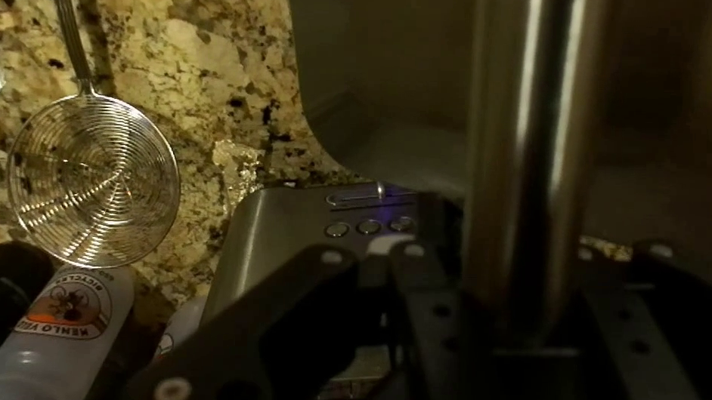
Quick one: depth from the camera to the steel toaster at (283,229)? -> 41.7 centimetres.
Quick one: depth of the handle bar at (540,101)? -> 9.2 centimetres.
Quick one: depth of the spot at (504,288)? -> 10.9 centimetres.
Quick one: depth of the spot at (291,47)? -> 43.0 centimetres.
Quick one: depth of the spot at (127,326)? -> 52.6 centimetres.
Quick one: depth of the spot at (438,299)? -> 10.3 centimetres.
